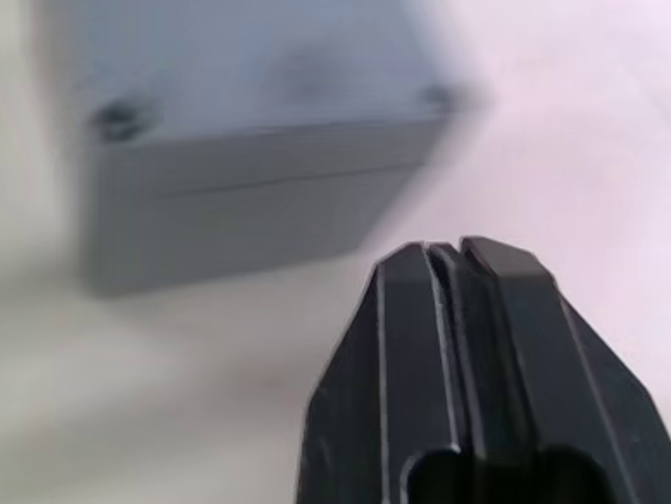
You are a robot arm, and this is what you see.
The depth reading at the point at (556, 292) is 3.0 in.
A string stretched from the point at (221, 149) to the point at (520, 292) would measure 2.0 in.
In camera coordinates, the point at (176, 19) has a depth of 4.2 in.
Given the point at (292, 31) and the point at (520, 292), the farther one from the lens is the point at (292, 31).
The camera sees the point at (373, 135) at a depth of 4.3 in.
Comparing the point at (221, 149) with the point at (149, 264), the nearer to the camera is the point at (221, 149).
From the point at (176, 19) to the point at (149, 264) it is 1.7 in.
